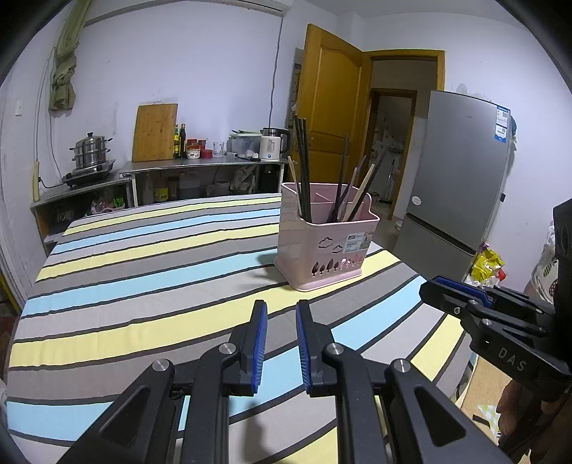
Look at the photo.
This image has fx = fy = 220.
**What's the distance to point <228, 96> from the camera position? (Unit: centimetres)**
141.2 cm

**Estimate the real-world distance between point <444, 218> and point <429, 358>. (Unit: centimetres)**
101.3 cm

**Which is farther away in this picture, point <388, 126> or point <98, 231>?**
point <388, 126>

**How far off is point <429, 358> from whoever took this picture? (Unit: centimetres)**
22.3 cm

